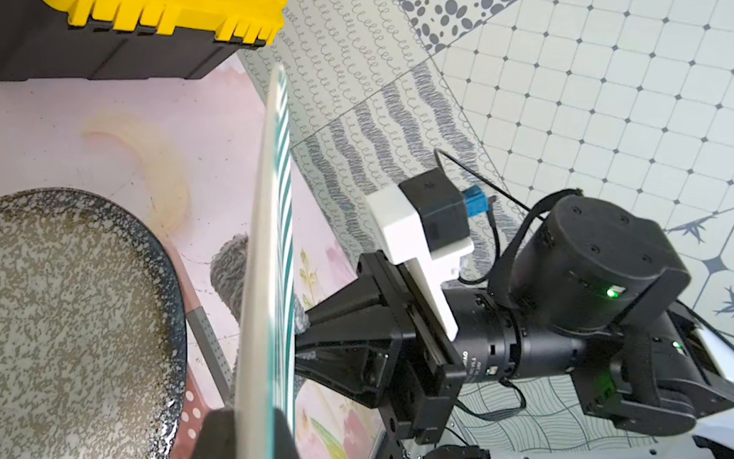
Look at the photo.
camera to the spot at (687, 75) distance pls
Depth: 69.9 cm.
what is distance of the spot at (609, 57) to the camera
About 71.5 cm from the camera.
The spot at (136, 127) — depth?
Around 50.9 cm.
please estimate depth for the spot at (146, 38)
It's about 43.8 cm away.
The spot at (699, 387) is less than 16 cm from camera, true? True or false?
false
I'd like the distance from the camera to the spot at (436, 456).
The camera is 61.5 cm from the spot at (436, 456).
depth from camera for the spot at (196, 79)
It's roughly 63.4 cm from the lens.
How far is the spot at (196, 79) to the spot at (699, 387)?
58.6 cm
